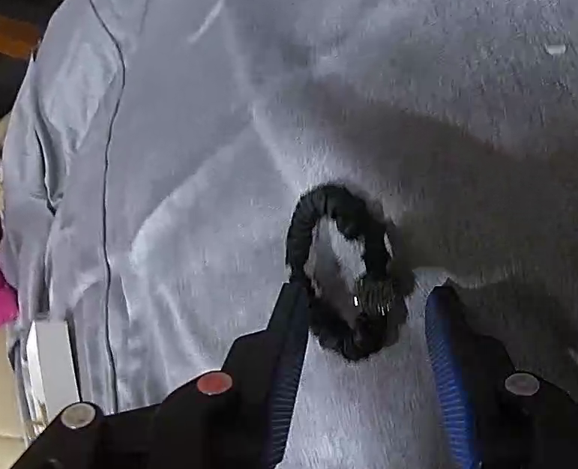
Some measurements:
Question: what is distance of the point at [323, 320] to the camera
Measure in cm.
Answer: 16.0 cm

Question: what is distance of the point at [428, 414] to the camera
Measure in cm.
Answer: 12.8 cm

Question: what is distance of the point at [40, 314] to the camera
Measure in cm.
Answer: 67.0 cm

